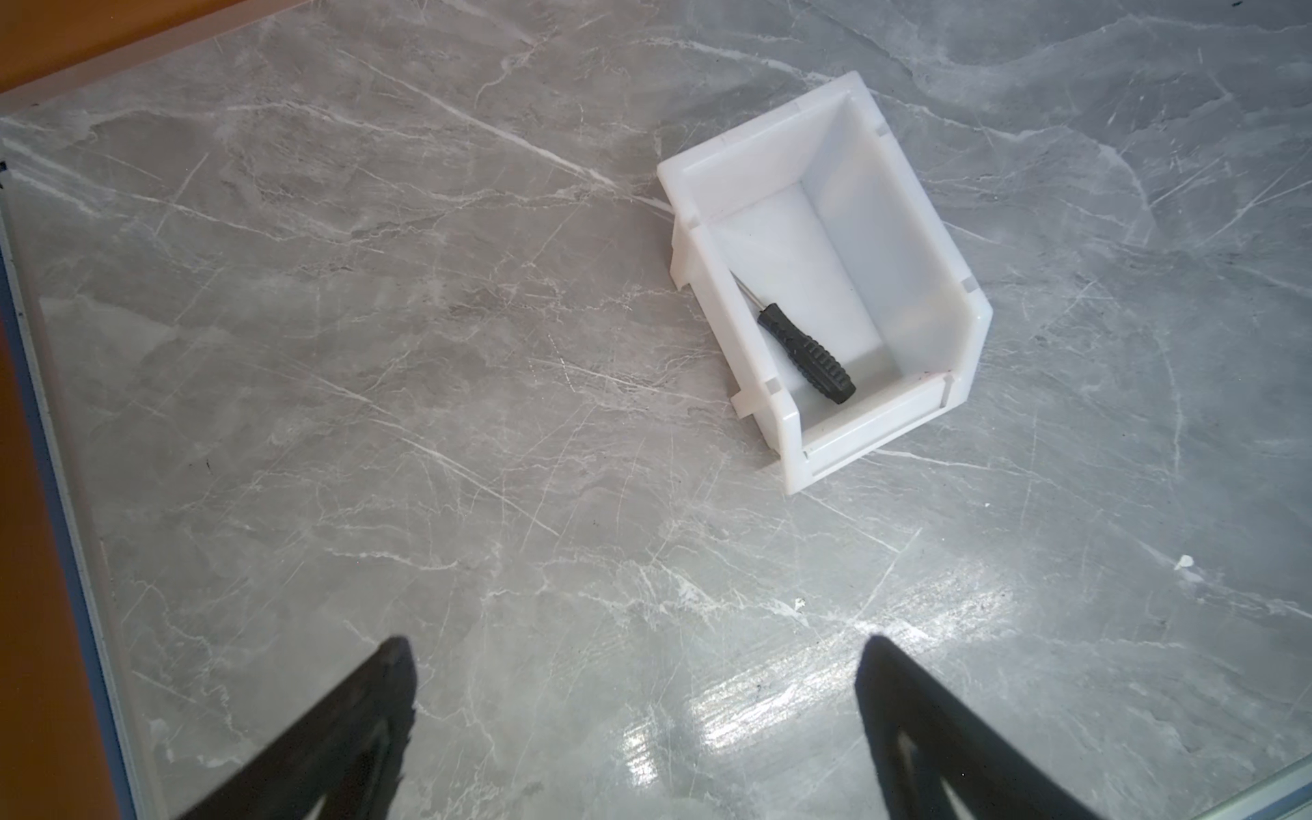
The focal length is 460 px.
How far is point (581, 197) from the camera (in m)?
0.323
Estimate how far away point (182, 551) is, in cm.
29.4
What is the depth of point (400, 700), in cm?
8.8
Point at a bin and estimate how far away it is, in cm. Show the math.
Pixel: (873, 426)
Edge pixels: (738, 125), (903, 434)
Size in pixels = sqrt((903 - 738)**2 + (434 - 125)**2) = 350 px
Physical size ~ 18.5 cm
Depth = focal length * physical size / size in pixels = 460 * 18.5 / 350 = 24.3 cm
